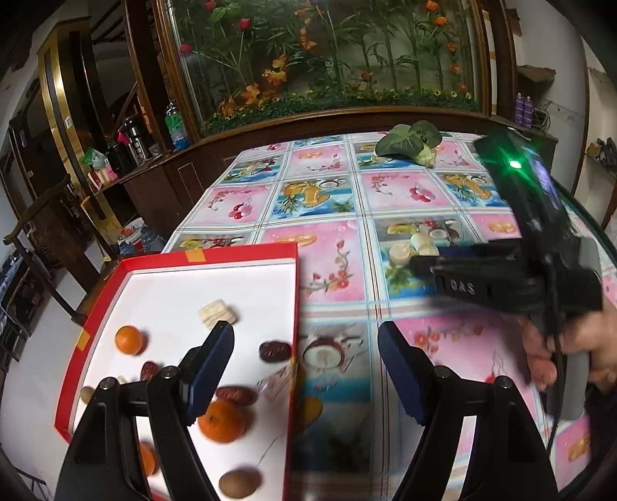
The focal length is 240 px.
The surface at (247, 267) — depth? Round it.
26 cm
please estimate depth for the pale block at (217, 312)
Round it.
19 cm
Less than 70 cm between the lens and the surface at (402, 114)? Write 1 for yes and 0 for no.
0
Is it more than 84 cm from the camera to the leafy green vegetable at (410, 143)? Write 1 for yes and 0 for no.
0
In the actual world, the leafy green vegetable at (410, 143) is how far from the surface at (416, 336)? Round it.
37 cm
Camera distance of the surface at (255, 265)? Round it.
26 cm
